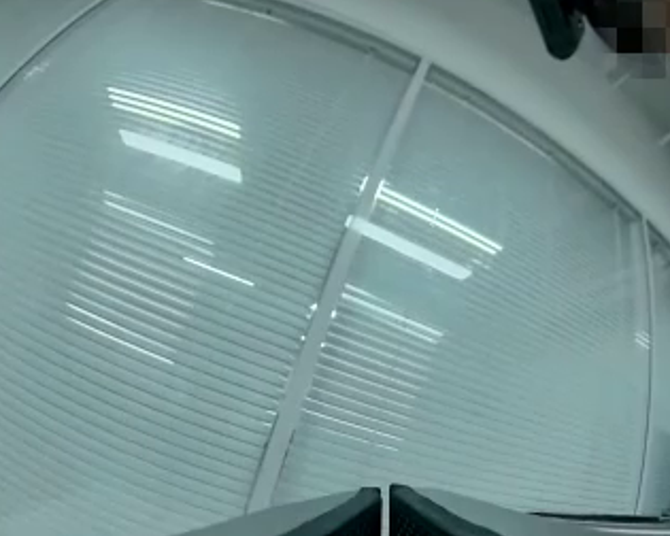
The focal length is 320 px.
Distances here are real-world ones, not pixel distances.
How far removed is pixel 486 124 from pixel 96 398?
1.242m

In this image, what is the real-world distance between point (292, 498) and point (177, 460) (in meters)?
0.211

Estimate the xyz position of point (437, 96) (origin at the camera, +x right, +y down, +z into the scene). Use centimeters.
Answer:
(30.9, -55.2, 95.4)

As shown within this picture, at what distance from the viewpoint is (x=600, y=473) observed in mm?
582

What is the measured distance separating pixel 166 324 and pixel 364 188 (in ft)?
1.635

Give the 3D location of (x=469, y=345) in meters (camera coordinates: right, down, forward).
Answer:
(0.294, 0.166, 0.650)

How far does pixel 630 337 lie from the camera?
2.572 ft

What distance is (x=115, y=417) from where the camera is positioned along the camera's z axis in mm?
460

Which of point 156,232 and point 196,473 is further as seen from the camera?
point 156,232

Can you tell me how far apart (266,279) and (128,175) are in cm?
37.9

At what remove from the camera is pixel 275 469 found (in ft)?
1.495

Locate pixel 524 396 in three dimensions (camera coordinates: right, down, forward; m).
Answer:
(0.441, 0.290, 0.628)

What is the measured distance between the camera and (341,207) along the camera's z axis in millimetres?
708

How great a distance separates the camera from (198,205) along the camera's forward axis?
2.098 ft

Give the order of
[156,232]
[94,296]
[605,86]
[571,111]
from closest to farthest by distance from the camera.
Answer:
[94,296], [156,232], [571,111], [605,86]

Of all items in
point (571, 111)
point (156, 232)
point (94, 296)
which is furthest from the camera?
point (571, 111)

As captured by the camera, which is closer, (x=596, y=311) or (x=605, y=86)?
(x=596, y=311)

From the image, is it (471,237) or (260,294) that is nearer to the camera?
(260,294)

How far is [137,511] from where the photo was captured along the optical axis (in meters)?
0.405

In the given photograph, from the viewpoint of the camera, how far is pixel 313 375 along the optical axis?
565 mm

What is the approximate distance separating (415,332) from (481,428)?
0.257m

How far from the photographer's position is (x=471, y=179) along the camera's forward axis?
0.845m

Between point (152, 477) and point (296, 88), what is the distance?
93.1 cm
